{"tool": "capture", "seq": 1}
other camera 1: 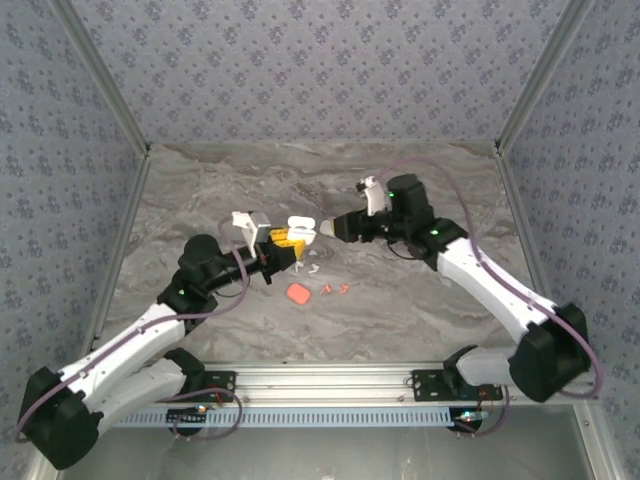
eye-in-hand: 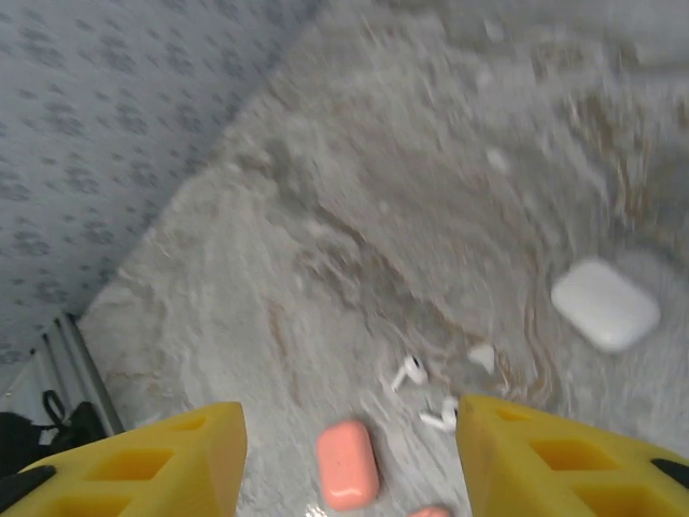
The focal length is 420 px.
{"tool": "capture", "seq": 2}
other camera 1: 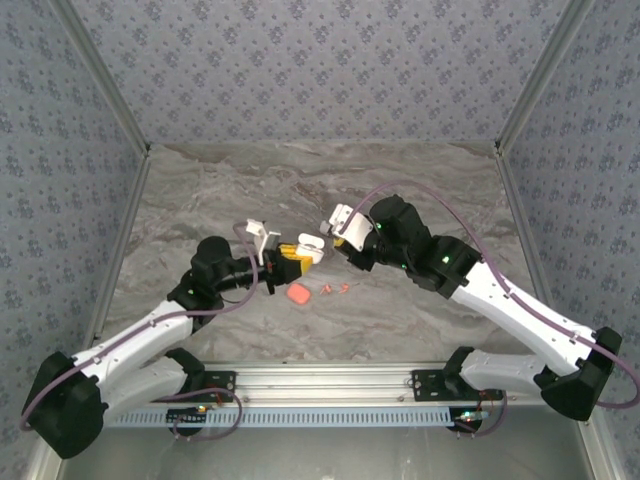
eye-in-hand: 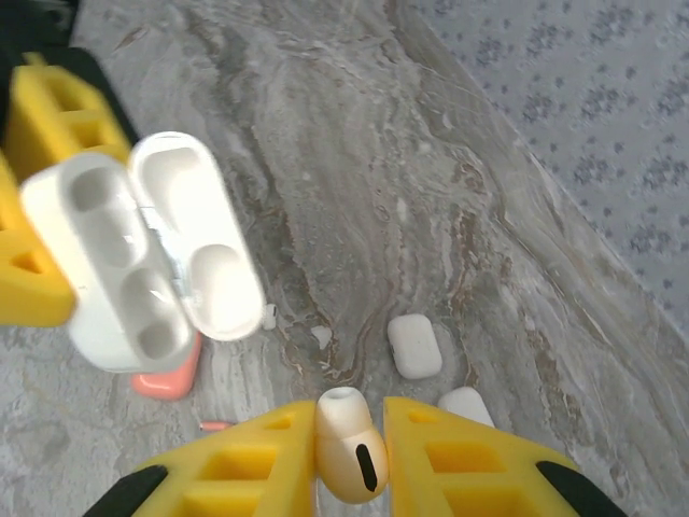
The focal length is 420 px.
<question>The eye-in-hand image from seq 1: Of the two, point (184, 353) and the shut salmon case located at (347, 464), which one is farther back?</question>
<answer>I think point (184, 353).</answer>
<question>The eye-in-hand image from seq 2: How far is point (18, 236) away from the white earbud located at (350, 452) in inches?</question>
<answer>I'd say 3.5 inches.</answer>
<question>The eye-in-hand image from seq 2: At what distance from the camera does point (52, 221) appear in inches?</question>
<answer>Depth: 3.8 inches.</answer>
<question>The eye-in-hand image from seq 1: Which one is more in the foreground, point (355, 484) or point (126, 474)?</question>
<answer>That's point (126, 474).</answer>
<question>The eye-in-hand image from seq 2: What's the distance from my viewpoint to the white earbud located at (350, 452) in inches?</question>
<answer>Estimated at 3.3 inches.</answer>
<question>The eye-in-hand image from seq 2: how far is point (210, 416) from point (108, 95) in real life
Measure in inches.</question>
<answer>My estimate is 10.4 inches.</answer>
